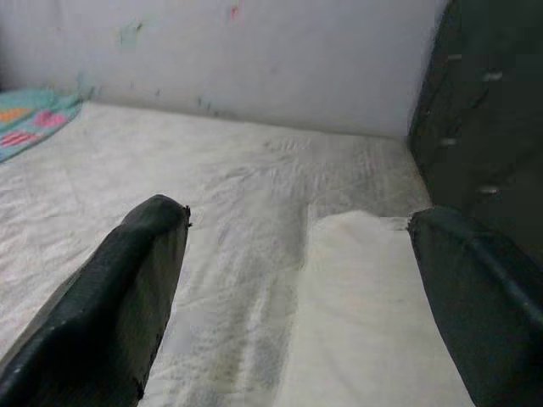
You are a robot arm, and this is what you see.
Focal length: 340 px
Please compute the straight-line distance between pixel [208, 291] and the pillow at [365, 297]. Use mm. Just the number.
293
Between the pillow at [365, 297] and pixel [25, 115], which is further from where the shot was taken?
pixel [25, 115]
what depth is pixel [16, 159] at
Use mm. Just the number.
971
